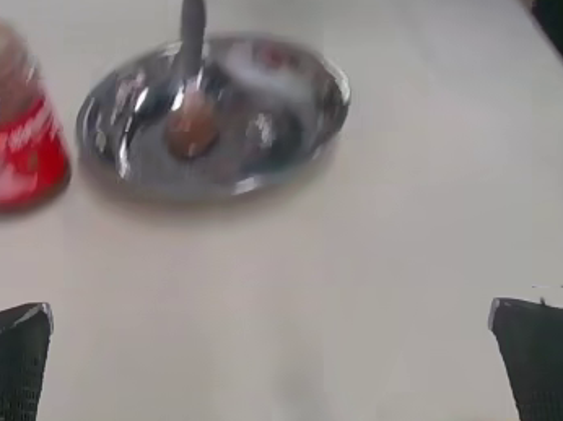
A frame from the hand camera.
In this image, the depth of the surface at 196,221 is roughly 31cm.
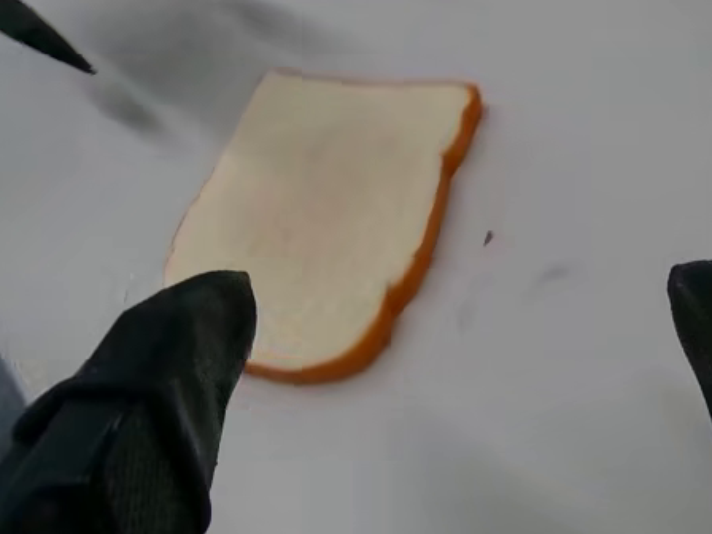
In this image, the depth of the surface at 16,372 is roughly 25cm.
